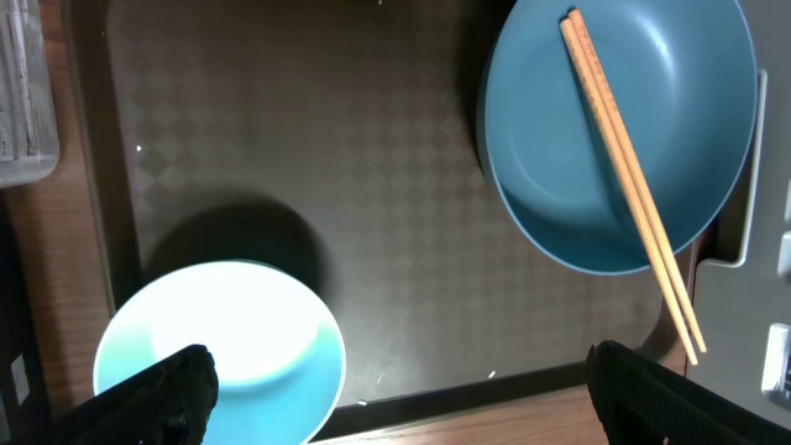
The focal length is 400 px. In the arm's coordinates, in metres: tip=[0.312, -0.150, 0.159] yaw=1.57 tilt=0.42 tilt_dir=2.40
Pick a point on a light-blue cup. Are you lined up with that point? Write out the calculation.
Light-blue cup: at (231, 307)
Where the gripper would land: (321, 239)
Gap right in the picture ≈ -0.054 m
Gap up in the picture ≈ -0.039 m
Picture right, in the arm's axes = (cos(yaw), sin(yaw)) = (cos(1.57), sin(1.57)) = (0.001, 1.000)
Picture up, in the arm's axes = (-sin(yaw), cos(yaw)) = (-1.000, 0.001)
Move = gap right * picture right + gap up * picture up = -0.054 * (0.001, 1.000) + (-0.039) * (-1.000, 0.001) = (0.039, -0.054) m
New position = tip + move = (0.312, -0.150) + (0.039, -0.054) = (0.351, -0.204) m
Distance to move = sqrt(0.039^2 + (-0.054)^2) = 0.067 m
Lined up (within 0.02 m)? 0.067 >= 0.02, so no
